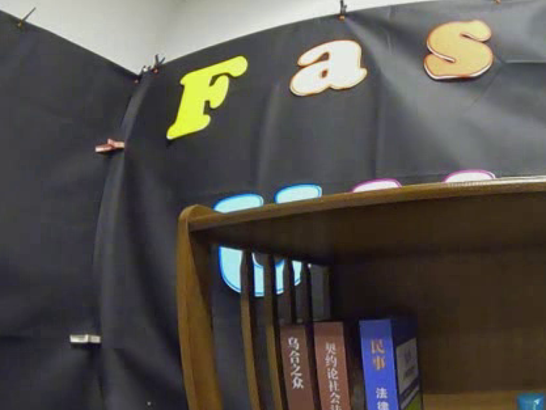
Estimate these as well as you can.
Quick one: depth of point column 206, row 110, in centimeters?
Estimated at 135.7 centimeters.
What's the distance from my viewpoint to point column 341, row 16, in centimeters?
It's about 130.1 centimeters away.
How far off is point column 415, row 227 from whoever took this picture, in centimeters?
Point column 415, row 227 sits about 40.3 centimeters away.
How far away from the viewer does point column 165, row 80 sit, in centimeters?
Point column 165, row 80 sits about 154.0 centimeters away.
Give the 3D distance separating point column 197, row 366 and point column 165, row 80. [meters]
Best guess: 1.424 meters.
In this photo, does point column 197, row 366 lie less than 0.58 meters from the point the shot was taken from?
Yes
